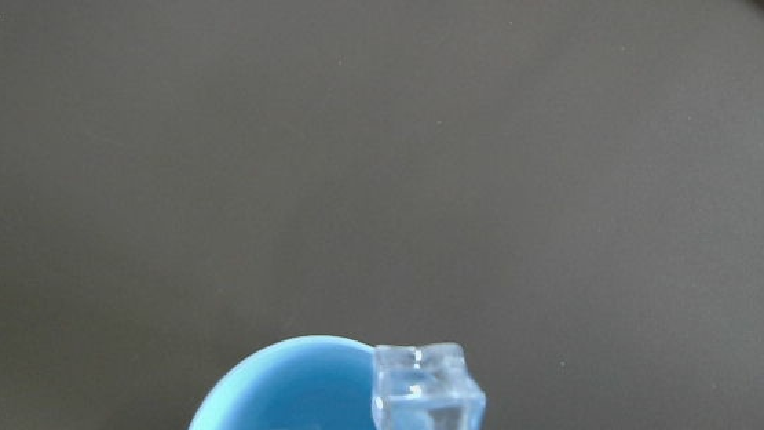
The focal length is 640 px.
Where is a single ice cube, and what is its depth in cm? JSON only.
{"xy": [428, 403], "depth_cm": 13.9}
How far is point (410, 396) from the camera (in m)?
0.140
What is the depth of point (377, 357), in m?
0.153
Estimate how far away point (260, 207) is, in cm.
28.6
